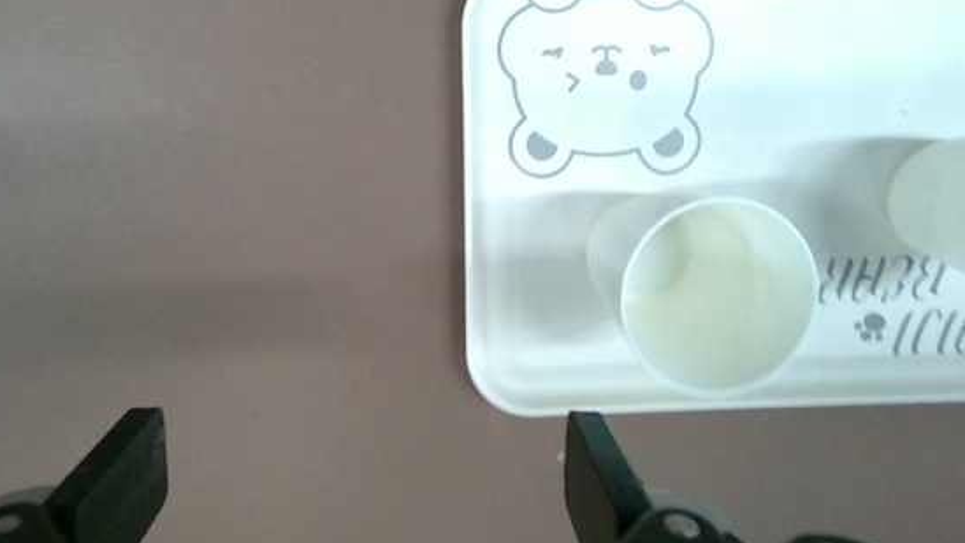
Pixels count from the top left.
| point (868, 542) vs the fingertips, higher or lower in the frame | lower |
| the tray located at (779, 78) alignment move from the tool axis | right 0.190 m, then up 0.102 m |
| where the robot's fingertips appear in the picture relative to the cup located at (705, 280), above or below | below |
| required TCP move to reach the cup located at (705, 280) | right 0.159 m, then up 0.002 m, then forward 0.177 m |
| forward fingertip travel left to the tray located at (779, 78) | 0.173 m |
